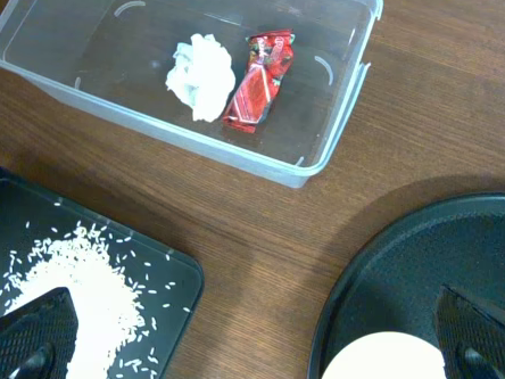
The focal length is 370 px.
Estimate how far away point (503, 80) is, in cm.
40.7
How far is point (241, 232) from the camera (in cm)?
36.8
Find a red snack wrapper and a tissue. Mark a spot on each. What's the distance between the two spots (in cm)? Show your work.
Red snack wrapper: at (271, 43), depth ≈ 39.5 cm
Tissue: at (200, 79), depth ≈ 37.4 cm
Difference across the image ≈ 8.4 cm
Depth difference = 39.5 - 37.4 = 2.1 cm
Distance = √(difference across the image² + depth difference²) = √(8.4² + 2.1²) = 8.7 cm
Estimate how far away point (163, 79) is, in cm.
41.8
